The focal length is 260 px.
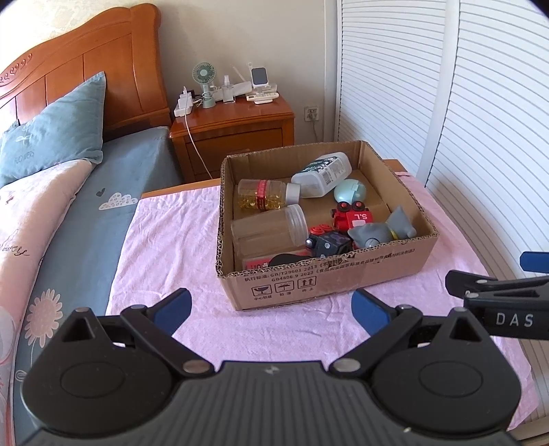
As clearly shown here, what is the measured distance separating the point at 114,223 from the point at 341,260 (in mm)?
558

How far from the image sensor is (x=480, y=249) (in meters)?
0.461

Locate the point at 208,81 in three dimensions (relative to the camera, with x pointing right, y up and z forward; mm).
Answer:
(-264, 627, 921)

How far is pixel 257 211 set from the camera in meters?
0.389

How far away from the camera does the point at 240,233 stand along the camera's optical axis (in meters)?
0.296

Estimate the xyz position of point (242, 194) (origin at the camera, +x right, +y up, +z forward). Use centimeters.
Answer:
(-4.2, 5.3, 37.0)

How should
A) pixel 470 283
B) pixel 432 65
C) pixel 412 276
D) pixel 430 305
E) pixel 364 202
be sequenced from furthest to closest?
pixel 432 65, pixel 364 202, pixel 412 276, pixel 430 305, pixel 470 283

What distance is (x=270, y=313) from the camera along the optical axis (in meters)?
0.287

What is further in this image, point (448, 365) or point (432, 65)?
point (432, 65)

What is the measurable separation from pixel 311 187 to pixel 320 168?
0.033m

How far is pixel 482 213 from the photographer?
0.440m

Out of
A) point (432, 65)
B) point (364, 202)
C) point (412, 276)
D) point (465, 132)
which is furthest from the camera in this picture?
point (432, 65)

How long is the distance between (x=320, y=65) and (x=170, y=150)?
85.6 cm

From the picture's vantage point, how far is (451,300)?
0.874 feet

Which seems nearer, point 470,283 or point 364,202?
point 470,283

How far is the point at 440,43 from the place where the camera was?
0.408 meters

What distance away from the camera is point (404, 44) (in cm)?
55.6

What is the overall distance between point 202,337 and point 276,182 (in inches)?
9.19

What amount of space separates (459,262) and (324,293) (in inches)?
8.67

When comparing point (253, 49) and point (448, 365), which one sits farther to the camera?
point (253, 49)

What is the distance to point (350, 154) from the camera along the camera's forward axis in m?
0.435

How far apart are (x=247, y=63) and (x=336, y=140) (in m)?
0.648

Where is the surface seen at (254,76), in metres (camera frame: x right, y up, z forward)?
(-0.067, 0.632, 0.910)
